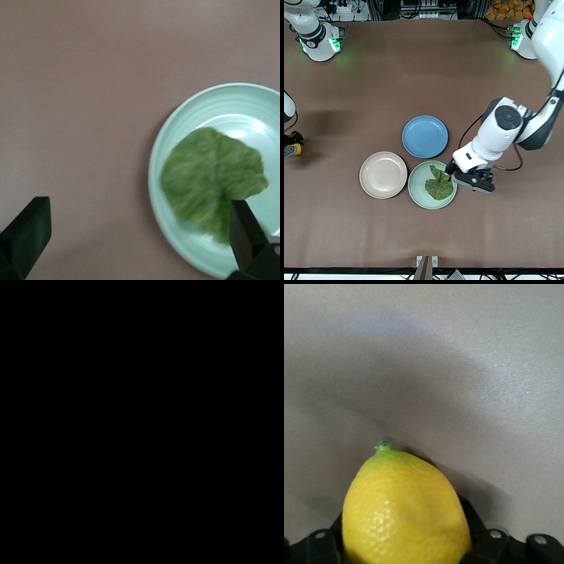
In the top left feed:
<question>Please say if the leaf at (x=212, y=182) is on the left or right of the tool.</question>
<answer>right</answer>
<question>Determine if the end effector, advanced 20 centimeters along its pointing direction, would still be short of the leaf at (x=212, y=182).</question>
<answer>no</answer>
